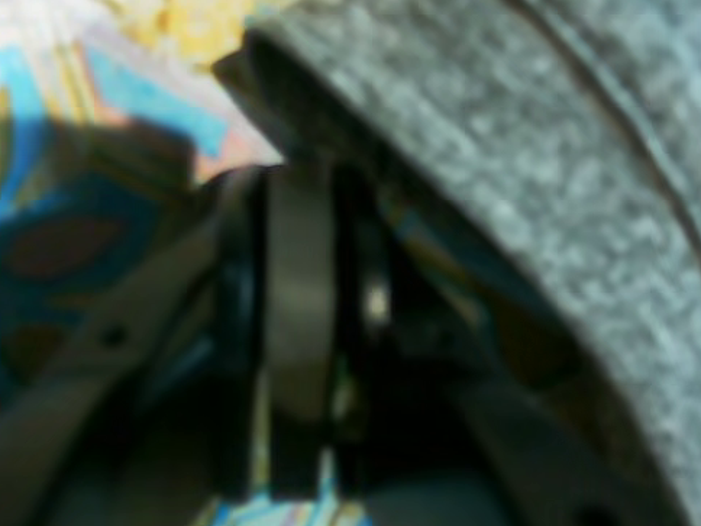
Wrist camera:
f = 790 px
Estimate how far from the lens the point at x=112, y=465 is. The point at x=112, y=465 appears at a camera distance of 74 mm.
In this picture, how far from the camera is the point at x=354, y=209? The camera sees the point at x=354, y=209 at a depth of 97 mm.
Please estimate how far the point at x=204, y=445 lies from the point at x=94, y=465. The Euclidean distance from the point at x=204, y=445 to the point at x=94, y=465 measures 22 mm.
